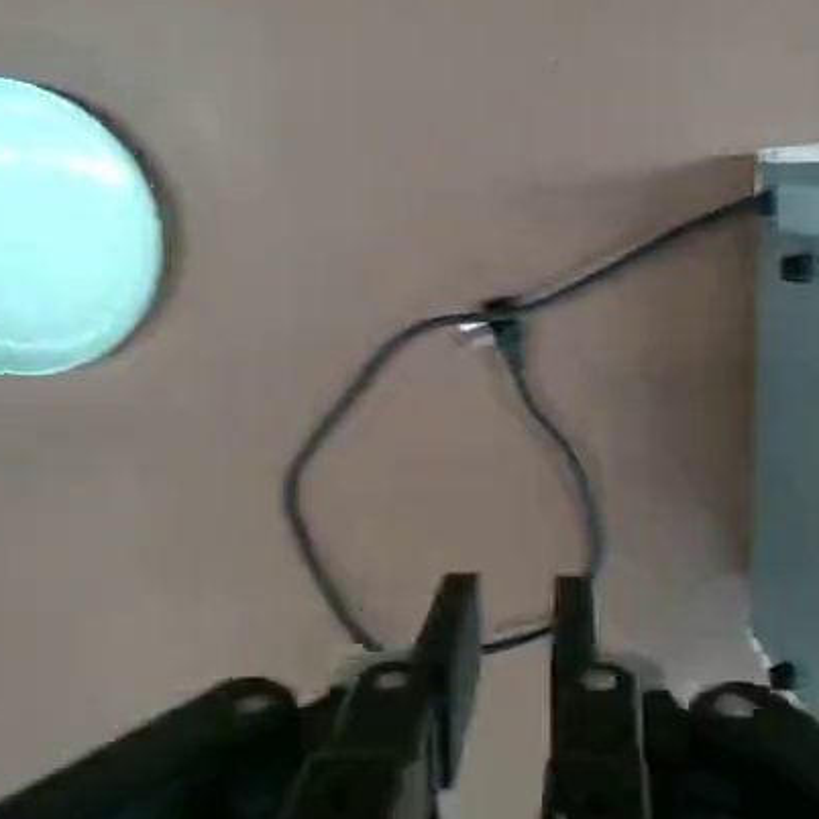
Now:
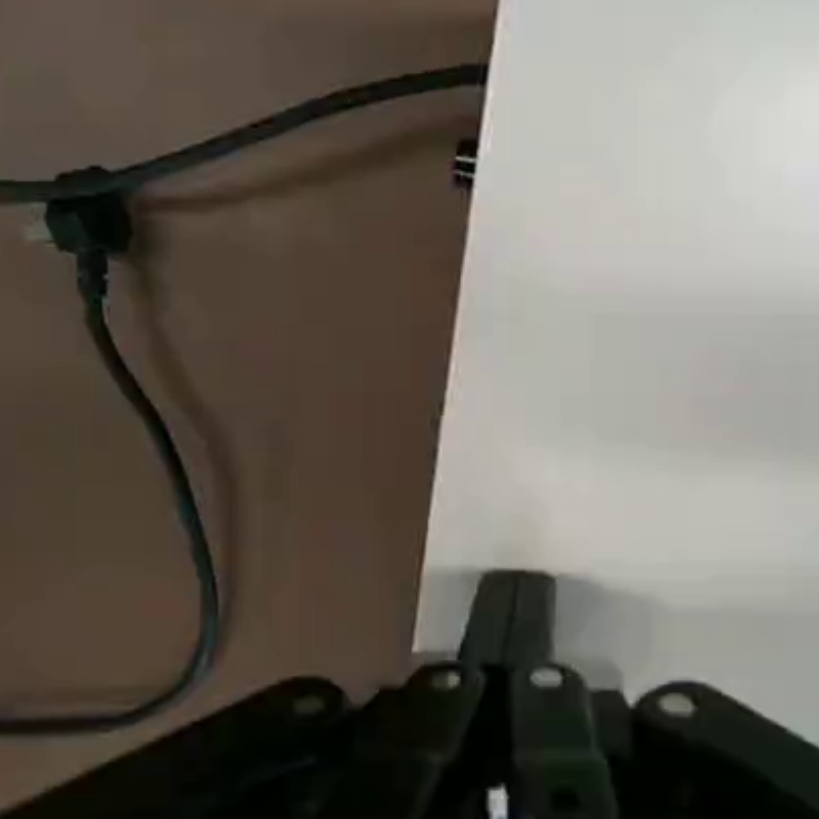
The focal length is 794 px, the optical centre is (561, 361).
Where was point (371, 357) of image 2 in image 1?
[673, 374]
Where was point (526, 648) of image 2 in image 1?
on the gripper
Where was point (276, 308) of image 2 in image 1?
[612, 357]
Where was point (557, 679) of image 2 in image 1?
on the gripper
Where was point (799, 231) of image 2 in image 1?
out of view
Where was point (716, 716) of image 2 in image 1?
on the gripper
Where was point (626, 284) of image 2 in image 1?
out of view
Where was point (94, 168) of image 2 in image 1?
[501, 296]
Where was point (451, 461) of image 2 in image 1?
out of view
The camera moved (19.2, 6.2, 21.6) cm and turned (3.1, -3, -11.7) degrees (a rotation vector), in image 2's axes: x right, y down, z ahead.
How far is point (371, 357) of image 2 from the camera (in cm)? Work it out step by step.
Match in image 1: (673, 374)
Lens distortion: small
Corrected for the turn = (673, 374) rotated by (-3.1, 3, 11.7) degrees = (706, 444)
Parallax in x = 706 - 371 = 335 px
Pixels from centre = 706 - 561 = 145 px
Depth = (focal length * move right - pixels from centre * move ahead) / parallax = (794 * 19.2 - 145 * 21.6) / 335 = (15244.8 - 3132) / 335 = 12112.8 / 335 = 36.2 cm
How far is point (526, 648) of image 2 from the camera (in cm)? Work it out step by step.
Match in image 1: it moves with the camera, so can't triangulate
Depth ≈ 12.0 cm
